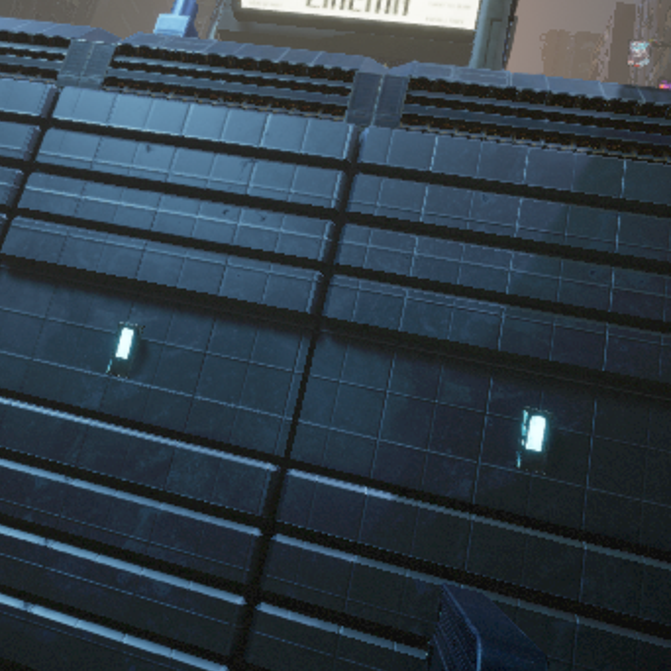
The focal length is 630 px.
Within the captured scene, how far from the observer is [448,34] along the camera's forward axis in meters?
24.1

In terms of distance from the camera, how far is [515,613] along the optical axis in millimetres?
8983

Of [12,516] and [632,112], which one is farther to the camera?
[632,112]

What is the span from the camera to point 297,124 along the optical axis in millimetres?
10952

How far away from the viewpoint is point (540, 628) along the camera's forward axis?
893 centimetres

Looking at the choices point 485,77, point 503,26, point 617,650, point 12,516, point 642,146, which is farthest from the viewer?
point 503,26

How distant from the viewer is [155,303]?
1056cm

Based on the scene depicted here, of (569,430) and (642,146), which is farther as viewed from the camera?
(642,146)

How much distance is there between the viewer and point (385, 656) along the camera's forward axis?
8.94 metres

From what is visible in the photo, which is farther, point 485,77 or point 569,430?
point 485,77

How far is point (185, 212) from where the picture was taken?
1069 cm

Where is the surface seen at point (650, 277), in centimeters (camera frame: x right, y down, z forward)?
(474, -93, 992)

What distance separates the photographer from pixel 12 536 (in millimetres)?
9595

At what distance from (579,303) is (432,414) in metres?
2.82

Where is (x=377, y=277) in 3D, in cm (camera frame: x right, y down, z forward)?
(66, -99, 1030)

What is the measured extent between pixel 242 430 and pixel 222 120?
219 inches

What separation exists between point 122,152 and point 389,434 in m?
6.90

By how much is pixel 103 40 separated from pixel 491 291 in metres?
9.82

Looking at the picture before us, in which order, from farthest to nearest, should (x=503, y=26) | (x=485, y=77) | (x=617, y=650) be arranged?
(x=503, y=26) > (x=485, y=77) > (x=617, y=650)

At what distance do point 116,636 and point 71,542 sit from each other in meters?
1.56

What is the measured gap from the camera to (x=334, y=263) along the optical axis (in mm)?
10370

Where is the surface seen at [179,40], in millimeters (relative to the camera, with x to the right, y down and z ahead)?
(-3312, -6274, 12627)

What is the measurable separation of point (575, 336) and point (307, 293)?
13.6 feet
